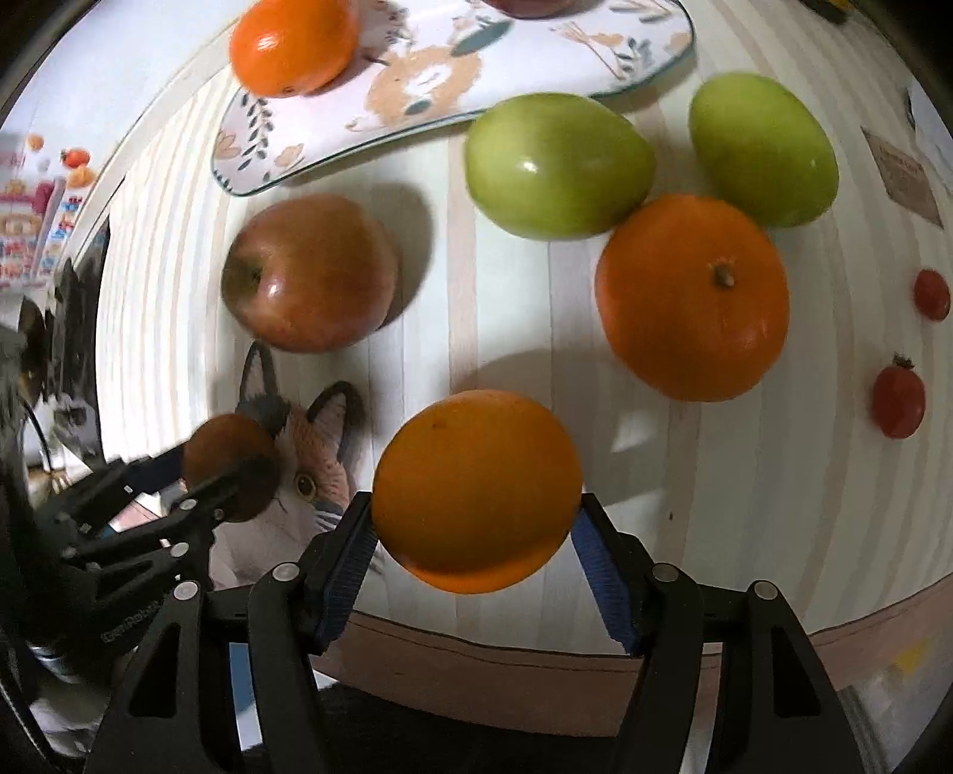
Operator: In a horizontally mirrored copy of this shot, the orange fruit located at x=477, y=484 sits on which side of the red apple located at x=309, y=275, right or left?
[A] left [B] right
Robot: [A] left
Operator: Suppose the image is rotated so its left edge becomes the top edge. Would the orange fruit located at x=477, y=484 be above or below the red apple?
[A] above [B] below
Robot: [B] below
